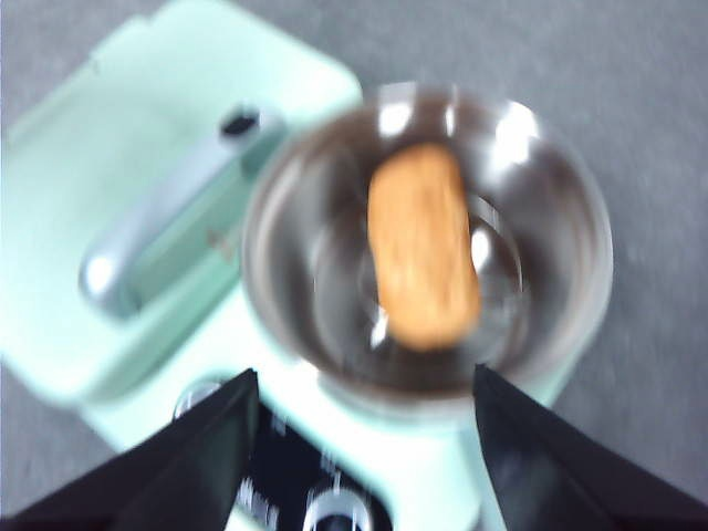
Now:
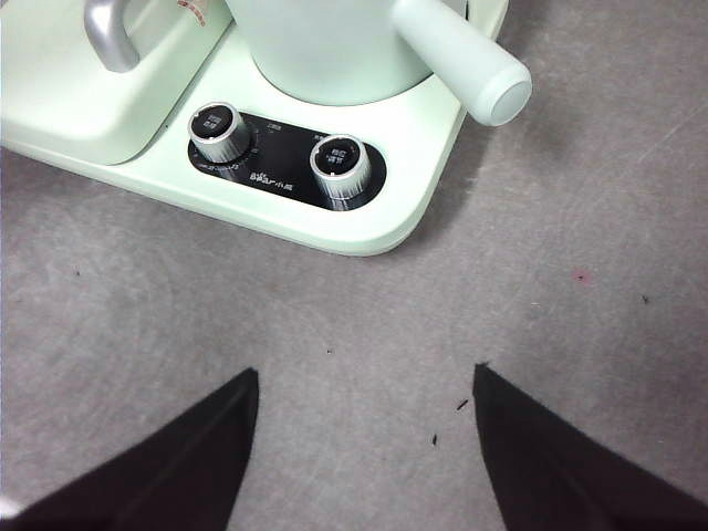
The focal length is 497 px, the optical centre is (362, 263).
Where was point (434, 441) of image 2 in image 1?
out of view
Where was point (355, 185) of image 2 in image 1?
out of view
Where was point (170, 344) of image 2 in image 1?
out of view
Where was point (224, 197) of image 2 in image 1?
hidden
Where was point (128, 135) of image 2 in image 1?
[106, 396]
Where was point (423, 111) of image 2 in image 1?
[453, 472]
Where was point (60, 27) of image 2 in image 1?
[62, 213]
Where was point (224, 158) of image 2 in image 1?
hidden
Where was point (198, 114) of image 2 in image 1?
[191, 405]
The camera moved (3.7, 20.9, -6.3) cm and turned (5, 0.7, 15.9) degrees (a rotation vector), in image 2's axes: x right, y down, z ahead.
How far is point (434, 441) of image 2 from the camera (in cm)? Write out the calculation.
In image 1: out of view, so can't triangulate
Depth ≈ 28.1 cm
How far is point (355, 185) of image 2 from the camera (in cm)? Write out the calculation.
In image 1: out of view, so can't triangulate
Depth ≈ 28.6 cm
